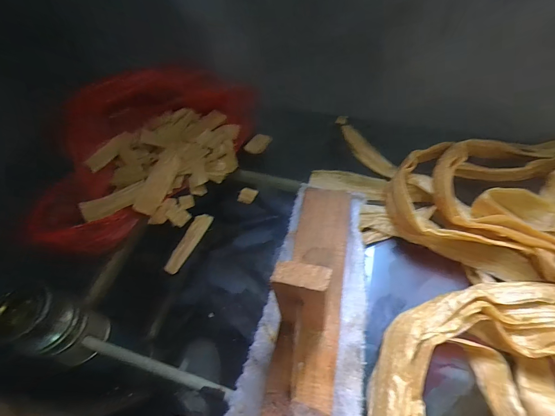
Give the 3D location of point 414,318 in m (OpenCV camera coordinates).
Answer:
(0.129, 0.105, 0.288)

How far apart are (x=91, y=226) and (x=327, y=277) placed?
0.317m

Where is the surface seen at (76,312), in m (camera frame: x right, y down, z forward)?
(-0.265, 0.138, 0.403)

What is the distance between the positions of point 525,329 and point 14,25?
659 mm

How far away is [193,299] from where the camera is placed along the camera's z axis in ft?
2.265

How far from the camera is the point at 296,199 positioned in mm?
412

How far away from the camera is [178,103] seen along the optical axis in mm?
495

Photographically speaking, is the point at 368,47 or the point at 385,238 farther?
the point at 368,47

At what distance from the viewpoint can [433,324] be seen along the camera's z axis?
0.288m

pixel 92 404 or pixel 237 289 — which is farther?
pixel 92 404

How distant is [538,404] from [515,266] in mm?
126

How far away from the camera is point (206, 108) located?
0.509 meters

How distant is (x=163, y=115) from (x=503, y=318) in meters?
0.499

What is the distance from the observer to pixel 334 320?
11.90 inches

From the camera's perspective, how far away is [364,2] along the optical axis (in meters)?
0.389

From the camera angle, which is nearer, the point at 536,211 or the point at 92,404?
the point at 536,211

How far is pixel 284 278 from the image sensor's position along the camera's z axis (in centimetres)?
22.7

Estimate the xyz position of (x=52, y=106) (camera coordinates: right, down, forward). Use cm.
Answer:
(-29.7, -13.4, 40.2)

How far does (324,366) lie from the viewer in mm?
280

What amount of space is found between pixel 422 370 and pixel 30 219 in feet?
1.470

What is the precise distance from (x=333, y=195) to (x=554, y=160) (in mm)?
279

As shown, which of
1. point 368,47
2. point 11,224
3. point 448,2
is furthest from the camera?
point 368,47

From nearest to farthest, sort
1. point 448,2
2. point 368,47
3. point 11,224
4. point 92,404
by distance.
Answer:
point 11,224
point 448,2
point 368,47
point 92,404
